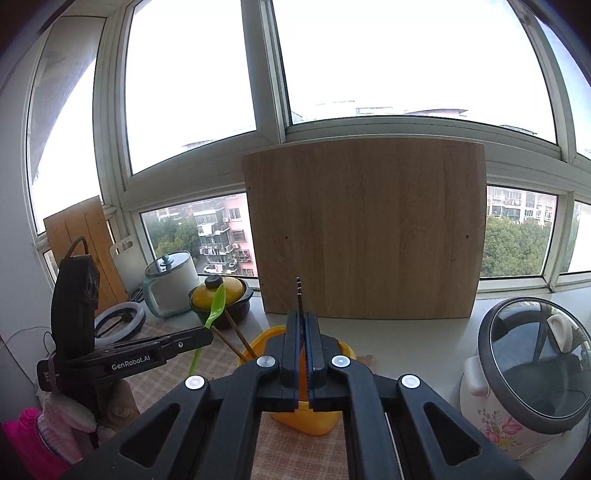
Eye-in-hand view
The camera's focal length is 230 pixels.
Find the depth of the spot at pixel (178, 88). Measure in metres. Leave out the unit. 0.505
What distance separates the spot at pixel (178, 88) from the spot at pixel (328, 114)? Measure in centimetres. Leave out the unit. 50.0
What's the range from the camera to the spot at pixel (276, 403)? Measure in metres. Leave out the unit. 0.066
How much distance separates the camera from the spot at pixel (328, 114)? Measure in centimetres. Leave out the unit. 48.1
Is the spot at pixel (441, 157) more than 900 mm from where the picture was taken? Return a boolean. false
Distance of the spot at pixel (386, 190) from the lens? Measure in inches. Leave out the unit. 16.6
